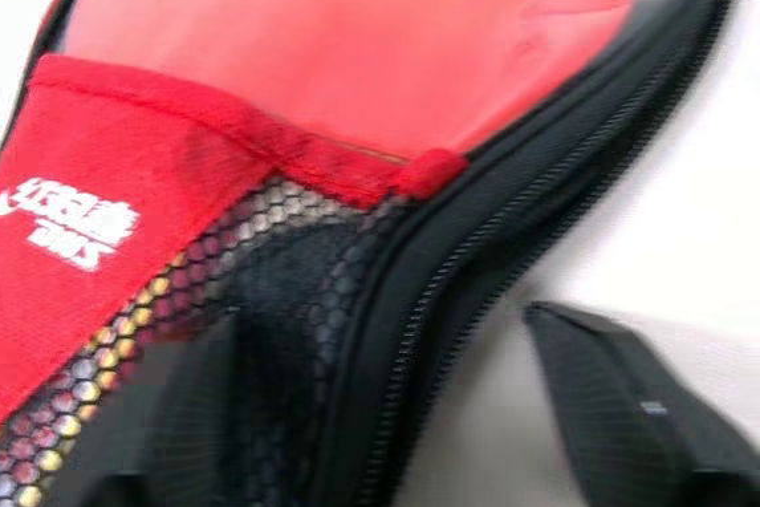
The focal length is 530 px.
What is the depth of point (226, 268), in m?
0.103
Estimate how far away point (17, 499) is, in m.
0.091
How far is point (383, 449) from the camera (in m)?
0.091
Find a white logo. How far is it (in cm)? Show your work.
Location: (84, 226)
Edges: (46, 248), (77, 190)
Apparent size = √((77 - 46)² + (248 - 190)²) = 66 px
Real size ≈ 1.4 cm
Depth = focal length · real size / apparent size = 530 · 1.4 / 66 = 11.2 cm
